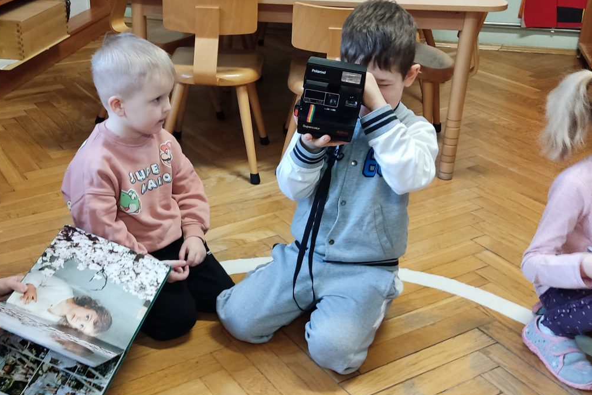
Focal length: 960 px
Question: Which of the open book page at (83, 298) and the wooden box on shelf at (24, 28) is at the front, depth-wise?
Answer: open book page

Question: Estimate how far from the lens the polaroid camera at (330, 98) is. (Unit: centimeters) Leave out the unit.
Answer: 165.4

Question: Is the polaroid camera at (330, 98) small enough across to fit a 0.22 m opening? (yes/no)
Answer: yes

